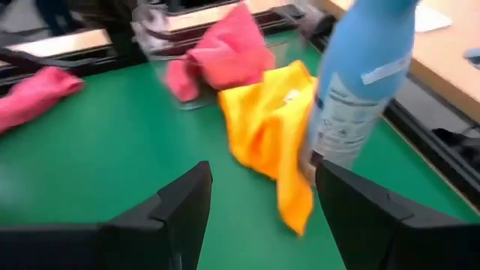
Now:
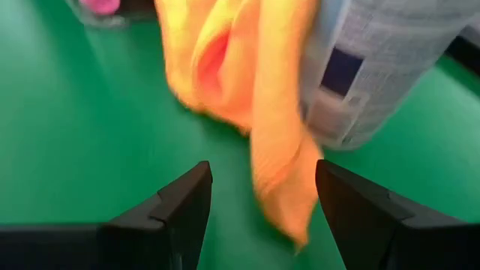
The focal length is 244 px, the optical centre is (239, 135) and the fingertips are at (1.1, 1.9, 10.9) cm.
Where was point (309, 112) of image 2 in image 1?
[305, 173]
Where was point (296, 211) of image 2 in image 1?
[298, 218]
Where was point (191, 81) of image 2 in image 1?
[244, 151]
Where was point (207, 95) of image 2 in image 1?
[253, 158]
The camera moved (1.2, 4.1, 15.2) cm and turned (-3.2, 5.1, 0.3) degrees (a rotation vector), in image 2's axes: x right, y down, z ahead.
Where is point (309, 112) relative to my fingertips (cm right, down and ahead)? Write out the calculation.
Same point in image 1: (305, 173)
Lens distortion: small
With the camera's turn undone = (305, 173) rotated by (3.2, -5.1, -0.3) degrees = (282, 158)
Parallax in y = 158 - 112 = 46 px
Pixels from centre = 158 - 135 = 23 px
Depth = (focal length · move down - pixels from centre · move ahead) / parallax = (244 · 4.1 - 23 · 15.2) / 46 = (1000.4 - 349.6) / 46 = 650.8 / 46 = 14.1 cm
Right of the camera = (x - centre x) · depth / focal length = (309 - 239) · 14.1 / 244 = 4.0 cm
Down from the camera = (y - centre y) · depth / focal length = (112 - 135) · 14.1 / 244 = -1.3 cm
From the fingertips = (right, down, depth) - fingertips = (4.0, -1.3, 14.1) - (1.1, 1.9, 10.9) = (2.9, -3.2, 3.2) cm
Is that point where the fingertips would close? no
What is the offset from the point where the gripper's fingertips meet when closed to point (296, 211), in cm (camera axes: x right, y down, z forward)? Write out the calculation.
Same point in image 1: (298, 218)
Lens distortion: small, but the point shifts too little to triangulate reliably
Depth ≈ 12.1 cm
Right of the camera = (x - centre x) · depth / focal length = (296 - 239) · 12.1 / 244 = 2.8 cm
Down from the camera = (y - centre y) · depth / focal length = (211 - 135) · 12.1 / 244 = 3.8 cm
From the fingertips = (right, down, depth) - fingertips = (2.8, 3.8, 12.1) - (1.1, 1.9, 10.9) = (1.7, 1.9, 1.2) cm
Is that point where the fingertips would close? no
